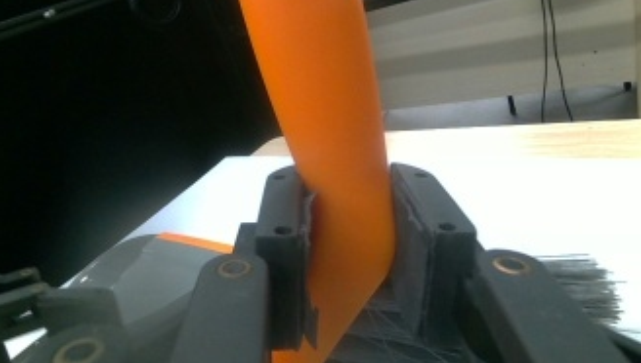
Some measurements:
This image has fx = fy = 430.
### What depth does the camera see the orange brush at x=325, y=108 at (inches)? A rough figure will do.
~3 inches

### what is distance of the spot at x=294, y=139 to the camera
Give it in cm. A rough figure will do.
~9 centimeters

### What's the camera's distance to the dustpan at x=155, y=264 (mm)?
~447 millimeters

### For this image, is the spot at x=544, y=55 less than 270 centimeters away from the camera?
yep

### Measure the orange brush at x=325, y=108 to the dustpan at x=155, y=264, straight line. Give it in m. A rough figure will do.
~0.42 meters

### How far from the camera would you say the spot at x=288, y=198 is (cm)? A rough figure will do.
~9 centimeters

